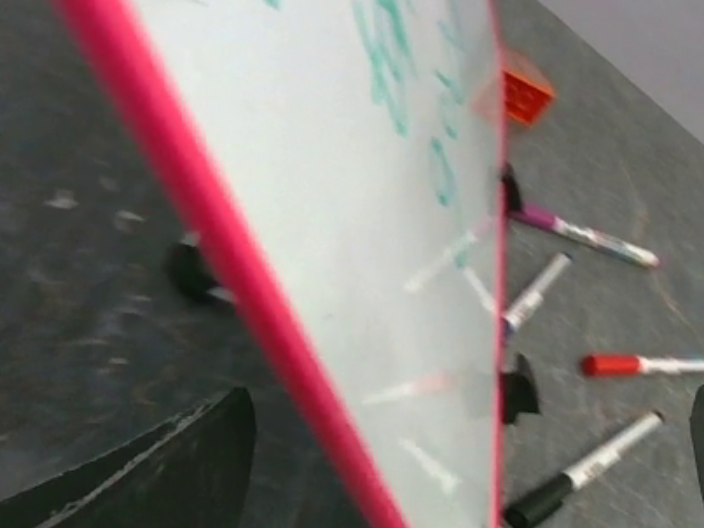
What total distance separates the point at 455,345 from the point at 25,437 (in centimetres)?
13.9

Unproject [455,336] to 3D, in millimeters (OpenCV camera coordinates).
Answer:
(36, 25, 258)

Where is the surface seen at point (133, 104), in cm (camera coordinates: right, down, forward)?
(-2.6, -1.9, 9.8)

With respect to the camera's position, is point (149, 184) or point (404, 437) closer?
point (404, 437)

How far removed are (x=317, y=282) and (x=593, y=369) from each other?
304 millimetres

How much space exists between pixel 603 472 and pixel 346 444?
0.851 feet

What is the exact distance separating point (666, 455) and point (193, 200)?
0.36m

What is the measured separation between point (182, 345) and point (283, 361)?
181 millimetres

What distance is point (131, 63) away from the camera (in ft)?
0.32

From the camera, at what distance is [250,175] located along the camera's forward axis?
0.391 feet

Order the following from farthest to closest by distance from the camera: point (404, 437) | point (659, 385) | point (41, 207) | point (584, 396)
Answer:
point (659, 385), point (584, 396), point (41, 207), point (404, 437)

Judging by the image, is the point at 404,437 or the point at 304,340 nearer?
the point at 304,340

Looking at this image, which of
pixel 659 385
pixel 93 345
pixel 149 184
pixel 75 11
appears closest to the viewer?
pixel 75 11

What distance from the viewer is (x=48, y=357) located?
0.900 ft

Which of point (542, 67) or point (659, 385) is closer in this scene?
point (659, 385)

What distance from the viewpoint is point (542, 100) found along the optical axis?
559mm

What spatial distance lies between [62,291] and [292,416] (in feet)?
0.31

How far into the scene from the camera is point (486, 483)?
278mm

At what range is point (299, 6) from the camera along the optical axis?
0.504 feet

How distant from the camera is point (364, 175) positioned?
17.8 cm

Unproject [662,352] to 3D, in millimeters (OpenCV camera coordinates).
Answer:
(200, 56, 460)

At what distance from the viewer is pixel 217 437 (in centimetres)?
13.1

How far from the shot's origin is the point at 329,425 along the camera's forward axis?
0.14 meters
